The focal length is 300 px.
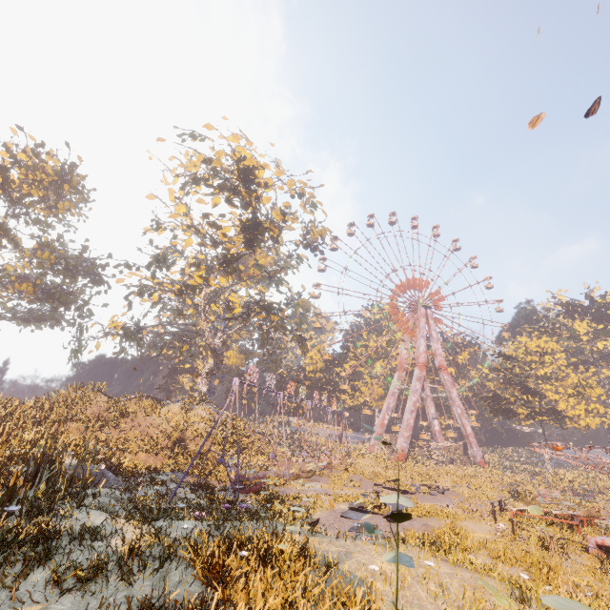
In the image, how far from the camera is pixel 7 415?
21.9 m

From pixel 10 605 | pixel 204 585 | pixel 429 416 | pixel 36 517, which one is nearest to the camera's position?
pixel 10 605

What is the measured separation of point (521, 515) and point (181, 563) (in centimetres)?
1829

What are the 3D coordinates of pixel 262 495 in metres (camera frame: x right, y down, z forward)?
(-2.22, 9.94, 15.95)

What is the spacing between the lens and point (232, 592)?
17.7 feet

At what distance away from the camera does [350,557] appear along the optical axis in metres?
7.49

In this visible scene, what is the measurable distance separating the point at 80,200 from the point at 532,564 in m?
53.5

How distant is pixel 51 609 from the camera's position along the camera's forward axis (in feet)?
14.6

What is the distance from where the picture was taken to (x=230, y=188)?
80.1 feet

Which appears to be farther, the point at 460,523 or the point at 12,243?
the point at 12,243

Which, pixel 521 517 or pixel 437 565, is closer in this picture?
pixel 437 565

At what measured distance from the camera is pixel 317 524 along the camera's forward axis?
13.2 meters

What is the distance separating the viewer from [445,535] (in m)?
11.6

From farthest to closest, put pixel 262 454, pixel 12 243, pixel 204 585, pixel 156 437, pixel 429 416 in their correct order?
pixel 429 416 → pixel 12 243 → pixel 262 454 → pixel 156 437 → pixel 204 585

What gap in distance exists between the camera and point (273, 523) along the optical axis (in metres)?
8.39

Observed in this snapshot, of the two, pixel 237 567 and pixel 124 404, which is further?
pixel 124 404

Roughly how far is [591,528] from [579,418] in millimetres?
32366

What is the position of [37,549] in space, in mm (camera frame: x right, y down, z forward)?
(-5352, 4894, 6105)

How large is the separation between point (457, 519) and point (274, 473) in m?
13.3

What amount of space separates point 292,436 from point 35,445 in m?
47.3

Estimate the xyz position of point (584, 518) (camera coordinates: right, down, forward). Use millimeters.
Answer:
(14532, 11115, 15844)

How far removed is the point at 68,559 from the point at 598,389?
170 ft

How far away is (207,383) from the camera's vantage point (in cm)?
3838
